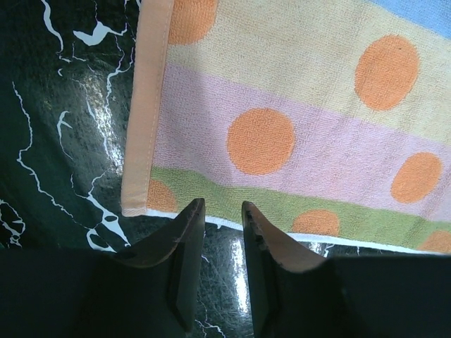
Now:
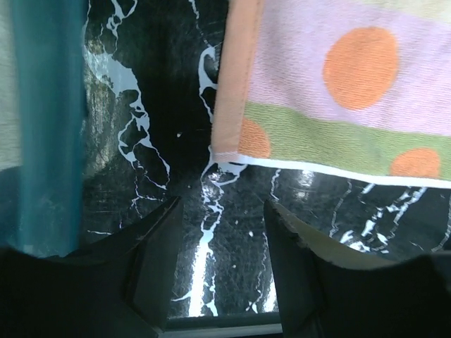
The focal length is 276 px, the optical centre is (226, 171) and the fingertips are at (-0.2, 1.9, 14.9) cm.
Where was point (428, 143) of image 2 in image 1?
[326, 206]
